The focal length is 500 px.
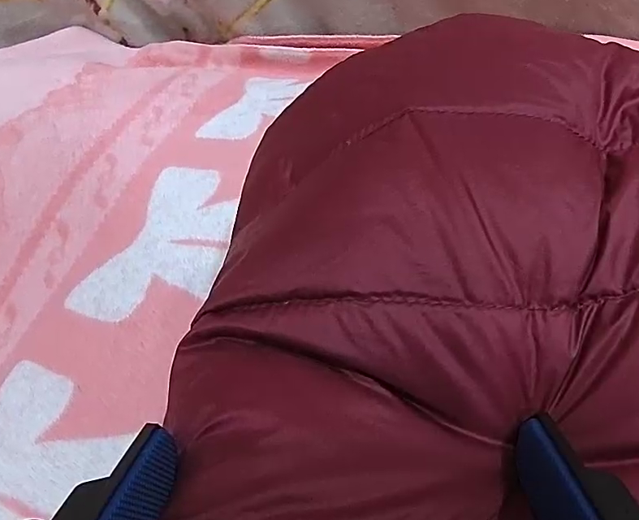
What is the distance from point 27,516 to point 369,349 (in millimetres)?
141

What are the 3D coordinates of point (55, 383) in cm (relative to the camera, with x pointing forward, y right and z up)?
(19.0, -11.4, -5.1)

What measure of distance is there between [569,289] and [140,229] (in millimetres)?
223

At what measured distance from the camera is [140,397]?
18.1 centimetres

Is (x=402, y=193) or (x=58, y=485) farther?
(x=58, y=485)

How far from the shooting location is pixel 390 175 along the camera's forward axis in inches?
4.83

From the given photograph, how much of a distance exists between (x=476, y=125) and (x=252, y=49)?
33.3cm

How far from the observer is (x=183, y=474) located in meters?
0.100

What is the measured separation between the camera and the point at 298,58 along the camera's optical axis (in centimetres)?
39.5

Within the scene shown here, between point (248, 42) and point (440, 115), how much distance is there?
0.338m

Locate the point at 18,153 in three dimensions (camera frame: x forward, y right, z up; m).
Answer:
(0.289, -0.202, 0.074)

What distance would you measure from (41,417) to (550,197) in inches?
7.80

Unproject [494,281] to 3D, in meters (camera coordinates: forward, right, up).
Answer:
(0.109, 0.039, -0.005)

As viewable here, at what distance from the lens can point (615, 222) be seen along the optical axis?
0.110 meters

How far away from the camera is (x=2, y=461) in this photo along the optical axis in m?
0.159

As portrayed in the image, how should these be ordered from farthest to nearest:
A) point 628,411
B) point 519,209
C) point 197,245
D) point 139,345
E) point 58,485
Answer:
point 197,245
point 139,345
point 58,485
point 519,209
point 628,411

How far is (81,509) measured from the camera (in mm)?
77

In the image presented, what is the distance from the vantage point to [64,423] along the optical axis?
0.568ft

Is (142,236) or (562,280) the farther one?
(142,236)

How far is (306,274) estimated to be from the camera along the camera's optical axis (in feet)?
0.377

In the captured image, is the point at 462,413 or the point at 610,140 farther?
the point at 610,140

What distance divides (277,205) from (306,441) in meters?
0.071

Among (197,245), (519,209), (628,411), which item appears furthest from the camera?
(197,245)
